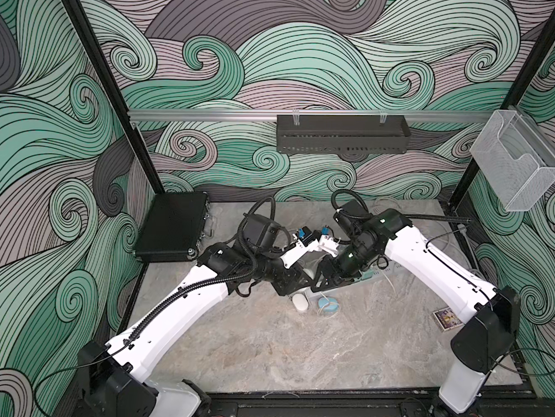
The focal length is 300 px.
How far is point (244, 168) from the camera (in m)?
1.160
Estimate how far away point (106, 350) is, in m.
0.412
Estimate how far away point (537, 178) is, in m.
0.748
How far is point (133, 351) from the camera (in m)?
0.414
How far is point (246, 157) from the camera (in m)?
1.120
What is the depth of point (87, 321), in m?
0.817
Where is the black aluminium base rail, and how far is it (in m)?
(413, 414), 0.751 m
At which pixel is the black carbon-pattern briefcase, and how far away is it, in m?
(173, 225), 1.090 m
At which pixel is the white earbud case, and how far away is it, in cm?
(300, 302), 93.4 cm
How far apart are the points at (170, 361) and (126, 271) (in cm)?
35.2
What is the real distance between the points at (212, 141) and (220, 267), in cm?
69.0
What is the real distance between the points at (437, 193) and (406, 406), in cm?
81.9
